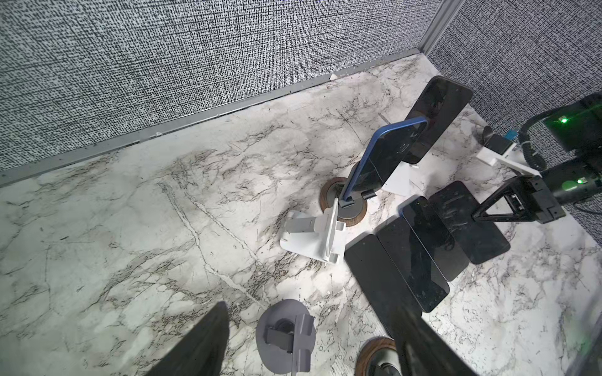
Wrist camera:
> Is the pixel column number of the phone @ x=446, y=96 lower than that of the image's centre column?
no
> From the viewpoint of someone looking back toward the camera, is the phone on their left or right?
left
